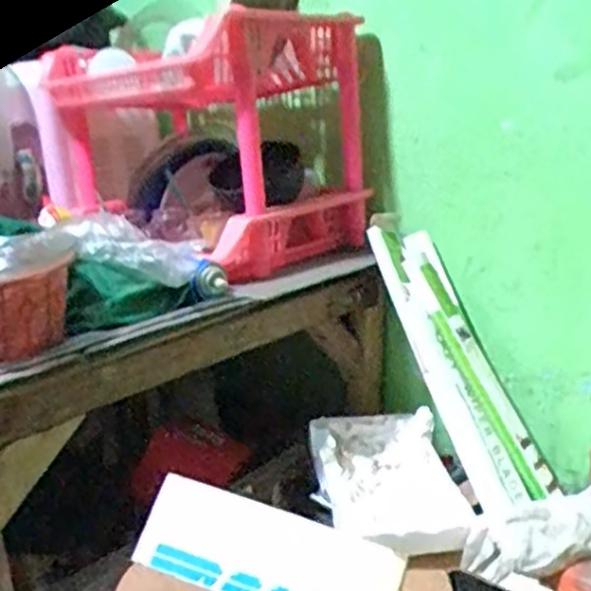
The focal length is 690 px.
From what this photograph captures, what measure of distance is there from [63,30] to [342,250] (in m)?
0.542

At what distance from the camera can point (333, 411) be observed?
112.2cm

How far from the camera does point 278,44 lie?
3.125 feet

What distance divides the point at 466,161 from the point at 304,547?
58.3 cm

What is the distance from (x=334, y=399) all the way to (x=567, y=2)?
2.136ft

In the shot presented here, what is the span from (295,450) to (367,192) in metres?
0.431

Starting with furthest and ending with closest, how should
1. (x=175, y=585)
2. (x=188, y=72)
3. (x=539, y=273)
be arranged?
(x=539, y=273)
(x=188, y=72)
(x=175, y=585)

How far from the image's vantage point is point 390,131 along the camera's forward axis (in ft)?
3.491

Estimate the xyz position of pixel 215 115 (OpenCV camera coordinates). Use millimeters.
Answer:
(-144, -324, 1242)

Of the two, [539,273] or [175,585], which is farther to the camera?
[539,273]

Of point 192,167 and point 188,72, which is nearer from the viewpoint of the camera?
point 188,72

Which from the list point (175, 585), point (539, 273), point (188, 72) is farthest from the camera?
point (539, 273)

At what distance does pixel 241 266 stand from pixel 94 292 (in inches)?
8.26

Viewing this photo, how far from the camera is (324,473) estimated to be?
97.7 centimetres

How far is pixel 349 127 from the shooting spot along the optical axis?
3.556 feet

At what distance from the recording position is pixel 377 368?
113.9cm

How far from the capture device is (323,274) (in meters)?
0.991

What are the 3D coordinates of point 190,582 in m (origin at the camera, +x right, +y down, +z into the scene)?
(-0.103, 0.282, 0.669)

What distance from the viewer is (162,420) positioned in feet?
3.048

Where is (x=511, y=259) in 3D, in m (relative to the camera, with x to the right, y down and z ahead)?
(0.312, -0.053, 0.986)

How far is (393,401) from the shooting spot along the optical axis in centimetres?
117.2

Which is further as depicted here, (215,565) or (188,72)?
(188,72)

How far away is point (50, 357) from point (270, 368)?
36.1 centimetres
